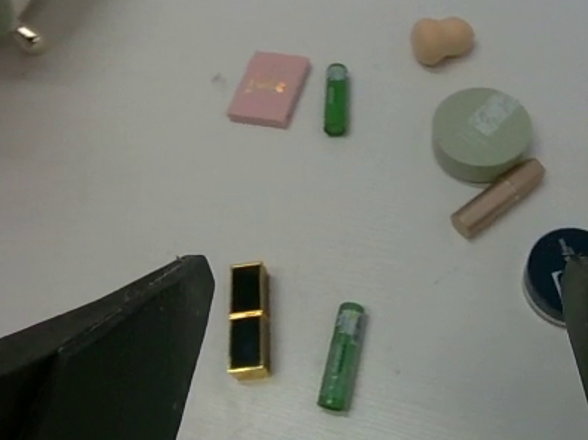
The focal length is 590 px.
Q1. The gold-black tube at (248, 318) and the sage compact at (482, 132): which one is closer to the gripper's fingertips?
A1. The gold-black tube

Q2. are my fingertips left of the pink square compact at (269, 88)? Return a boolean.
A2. False

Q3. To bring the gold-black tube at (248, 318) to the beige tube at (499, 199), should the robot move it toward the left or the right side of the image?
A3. Right

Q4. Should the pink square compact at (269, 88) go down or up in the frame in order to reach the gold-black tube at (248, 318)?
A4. Down

